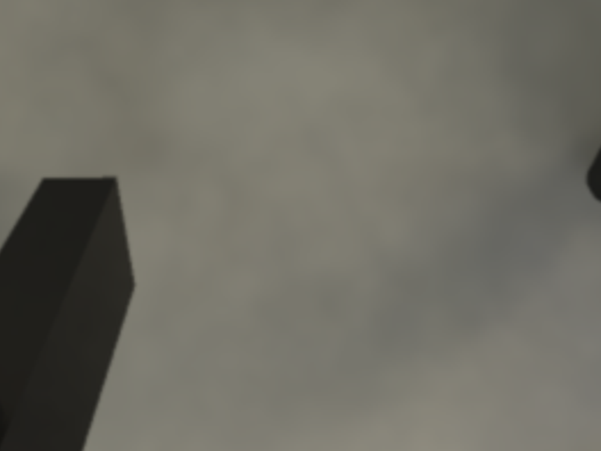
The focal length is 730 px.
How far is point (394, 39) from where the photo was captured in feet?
0.362

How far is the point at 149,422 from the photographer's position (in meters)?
0.169

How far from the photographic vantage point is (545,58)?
0.112 meters

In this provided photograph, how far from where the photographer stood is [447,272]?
0.141 m

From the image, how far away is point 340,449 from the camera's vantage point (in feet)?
0.576

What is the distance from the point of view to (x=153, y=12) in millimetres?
108

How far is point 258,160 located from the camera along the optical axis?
12.5cm

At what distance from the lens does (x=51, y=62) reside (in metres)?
0.113

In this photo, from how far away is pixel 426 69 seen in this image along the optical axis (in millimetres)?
114
